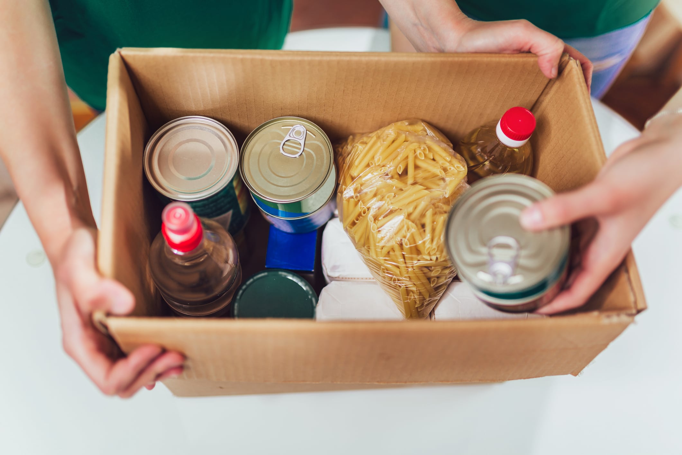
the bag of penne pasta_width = 10.4 centimeters
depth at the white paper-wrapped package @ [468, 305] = 41.8 centimeters
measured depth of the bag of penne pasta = 40.5 centimeters
